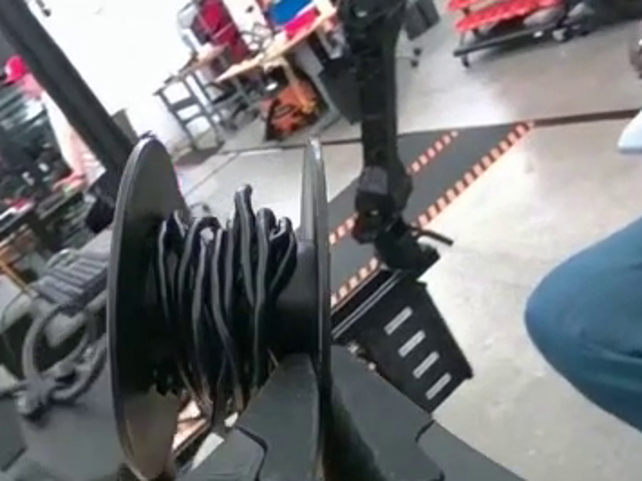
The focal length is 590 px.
The distance from the black spool at (x=219, y=313) to the spot at pixel (x=398, y=340) is 0.74 m.
Between the spot at pixel (x=398, y=340) and the black spool at (x=219, y=313), the one that lies farther from the camera is the spot at pixel (x=398, y=340).
Measured from the camera, the spot at pixel (x=594, y=235) is 1.97 m away.
In camera coordinates, the spot at pixel (x=599, y=49) has a depth of 3.21 m.
As the crow flies, the spot at pixel (x=585, y=404) to the spot at pixel (x=214, y=297) is 1.53 m.
The camera sees the spot at pixel (x=391, y=245) at a depth of 0.84 m.
The vector from the spot at pixel (x=594, y=235) to the spot at pixel (x=273, y=78) has a length of 3.88 m.
The camera is separated from the spot at pixel (x=585, y=404) by 1.45 m.
